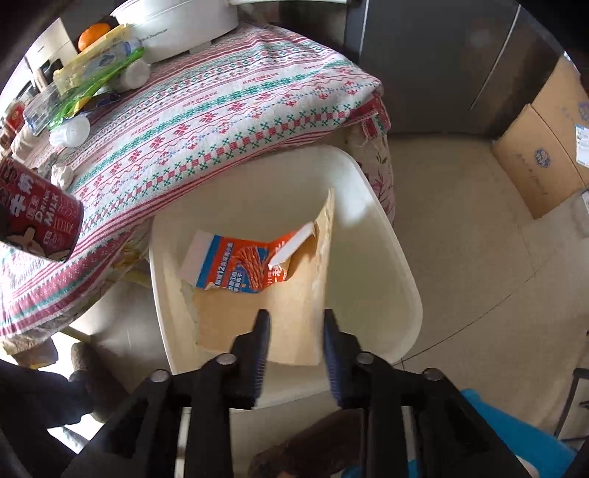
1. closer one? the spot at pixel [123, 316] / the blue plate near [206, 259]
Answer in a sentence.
I don't see the blue plate anywhere in the frame.
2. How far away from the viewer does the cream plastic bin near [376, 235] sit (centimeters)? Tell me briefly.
Close to 20 cm.
